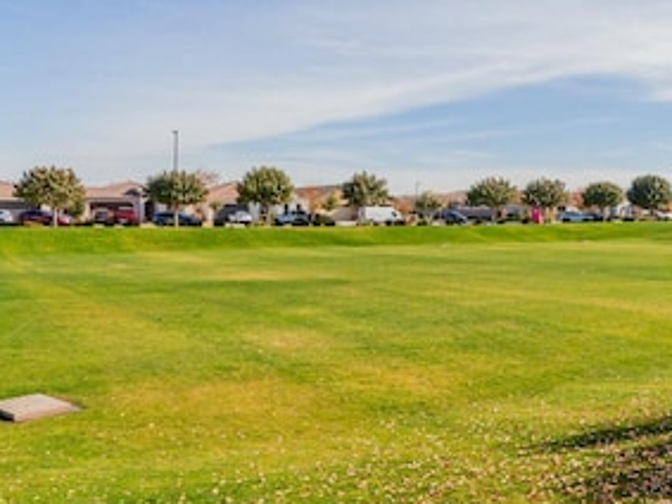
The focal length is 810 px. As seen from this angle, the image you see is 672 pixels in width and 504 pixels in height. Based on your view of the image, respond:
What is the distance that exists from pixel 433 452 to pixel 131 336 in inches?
644

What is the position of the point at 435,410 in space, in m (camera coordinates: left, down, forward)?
(-2.21, 3.39, 17.45)

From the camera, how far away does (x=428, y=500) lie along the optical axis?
11079mm

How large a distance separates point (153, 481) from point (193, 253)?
210 feet

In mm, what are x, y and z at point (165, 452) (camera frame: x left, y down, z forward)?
(2920, 3567, 15454)

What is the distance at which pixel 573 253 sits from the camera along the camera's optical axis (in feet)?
226

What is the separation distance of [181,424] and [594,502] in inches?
382

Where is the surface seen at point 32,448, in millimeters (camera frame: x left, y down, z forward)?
(5376, 3552, 16258)

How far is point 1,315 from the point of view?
33.7m

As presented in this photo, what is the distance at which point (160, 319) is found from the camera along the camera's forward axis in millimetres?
31614

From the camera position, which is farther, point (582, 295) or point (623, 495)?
point (582, 295)

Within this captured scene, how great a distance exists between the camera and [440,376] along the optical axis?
20605 millimetres

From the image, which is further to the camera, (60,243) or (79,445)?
(60,243)

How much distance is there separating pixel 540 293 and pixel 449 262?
21594 mm

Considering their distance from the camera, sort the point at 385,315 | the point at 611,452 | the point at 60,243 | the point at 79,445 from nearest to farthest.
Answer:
the point at 611,452 → the point at 79,445 → the point at 385,315 → the point at 60,243

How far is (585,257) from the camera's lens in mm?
61643

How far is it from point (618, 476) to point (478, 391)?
26.4ft

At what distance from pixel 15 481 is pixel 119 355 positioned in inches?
429

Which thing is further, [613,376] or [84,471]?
[613,376]

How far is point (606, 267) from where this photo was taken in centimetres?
5090

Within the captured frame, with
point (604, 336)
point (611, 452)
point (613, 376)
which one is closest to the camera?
point (611, 452)

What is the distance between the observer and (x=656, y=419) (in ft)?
46.9

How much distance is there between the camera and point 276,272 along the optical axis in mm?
51476
